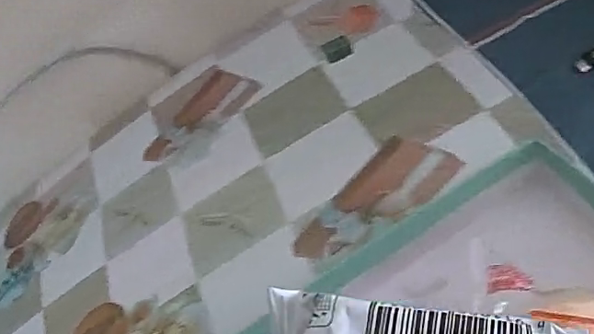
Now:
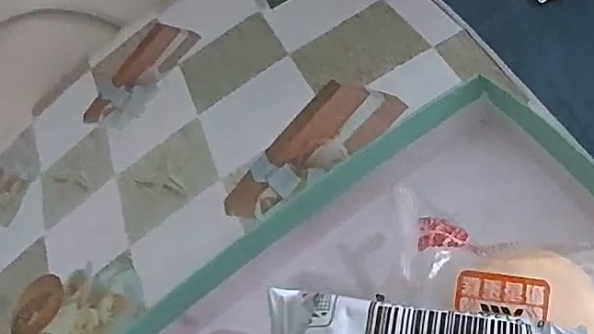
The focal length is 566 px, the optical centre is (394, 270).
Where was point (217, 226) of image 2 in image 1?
[286, 267]
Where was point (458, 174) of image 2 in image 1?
[512, 227]
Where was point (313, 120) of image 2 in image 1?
[377, 172]
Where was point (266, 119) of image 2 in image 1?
[331, 168]
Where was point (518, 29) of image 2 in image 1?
[562, 96]
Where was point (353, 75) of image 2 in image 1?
[413, 132]
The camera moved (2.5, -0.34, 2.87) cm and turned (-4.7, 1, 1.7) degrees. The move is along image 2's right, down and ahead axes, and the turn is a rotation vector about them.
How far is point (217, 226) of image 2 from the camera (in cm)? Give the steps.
Match in image 1: (286, 267)
Lens distortion: too large to triangulate
Depth ≈ 28.0 cm
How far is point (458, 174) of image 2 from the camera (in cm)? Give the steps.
Match in image 1: (512, 227)
Lens distortion: small
Corrected for the turn = (512, 227) rotated by (4.7, -1, -1.7) degrees = (501, 177)
Shift in x = 501 − 458 = 43 px
Pixels from centre = 501 − 394 = 107 px
Depth = (focal length × move right − pixels from centre × move ahead) / shift = (566 × 2.5 − 107 × 2.87) / 43 = (1415 − 307.09) / 43 = 1107.91 / 43 = 25.8 cm
